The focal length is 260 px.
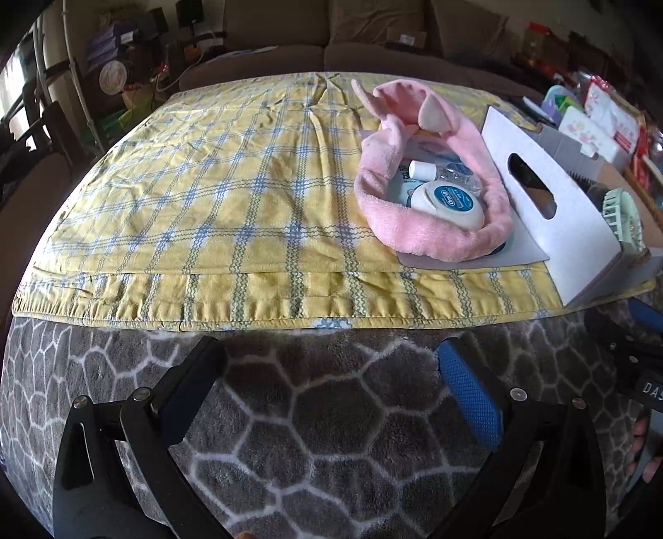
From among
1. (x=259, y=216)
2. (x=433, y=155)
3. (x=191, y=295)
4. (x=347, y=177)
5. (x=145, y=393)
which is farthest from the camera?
(x=433, y=155)

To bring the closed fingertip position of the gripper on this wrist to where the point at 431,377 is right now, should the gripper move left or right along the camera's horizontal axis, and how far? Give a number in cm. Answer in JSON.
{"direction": "right", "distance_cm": 4.6}

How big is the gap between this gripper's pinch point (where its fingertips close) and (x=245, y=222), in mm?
83

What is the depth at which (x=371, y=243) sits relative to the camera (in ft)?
0.454

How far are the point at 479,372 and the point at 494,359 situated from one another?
0.126 ft

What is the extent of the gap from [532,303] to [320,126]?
0.770 feet

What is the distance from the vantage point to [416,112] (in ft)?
0.728

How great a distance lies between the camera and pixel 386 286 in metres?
0.124

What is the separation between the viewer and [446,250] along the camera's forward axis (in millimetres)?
117

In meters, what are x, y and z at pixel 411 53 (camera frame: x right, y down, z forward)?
(0.338, -0.883, 0.741)

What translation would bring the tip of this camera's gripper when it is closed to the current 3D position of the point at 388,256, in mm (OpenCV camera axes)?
(31, -41, 2)

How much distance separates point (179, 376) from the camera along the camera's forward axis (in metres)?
0.074

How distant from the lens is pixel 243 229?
5.70 inches

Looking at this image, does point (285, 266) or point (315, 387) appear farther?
point (285, 266)

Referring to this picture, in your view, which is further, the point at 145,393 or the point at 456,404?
the point at 456,404

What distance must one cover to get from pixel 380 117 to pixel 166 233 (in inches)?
7.27

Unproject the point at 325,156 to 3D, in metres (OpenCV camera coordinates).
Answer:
(-0.004, -0.089, 0.193)

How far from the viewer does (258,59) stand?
2.338 ft

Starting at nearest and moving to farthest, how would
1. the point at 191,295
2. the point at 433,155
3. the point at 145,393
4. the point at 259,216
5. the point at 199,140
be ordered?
1. the point at 145,393
2. the point at 191,295
3. the point at 259,216
4. the point at 433,155
5. the point at 199,140

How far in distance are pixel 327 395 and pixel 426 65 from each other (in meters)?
1.131

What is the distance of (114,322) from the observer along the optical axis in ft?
0.354

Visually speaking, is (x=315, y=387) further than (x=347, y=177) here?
No

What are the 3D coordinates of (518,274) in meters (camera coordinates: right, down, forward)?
(0.119, 0.005, 0.130)

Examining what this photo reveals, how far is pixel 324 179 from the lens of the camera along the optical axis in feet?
0.571

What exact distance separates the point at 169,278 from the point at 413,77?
1.057m

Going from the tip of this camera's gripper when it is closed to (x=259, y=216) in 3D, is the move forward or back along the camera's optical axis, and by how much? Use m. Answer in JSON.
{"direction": "forward", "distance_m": 0.022}

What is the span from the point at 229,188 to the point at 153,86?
4.048ft
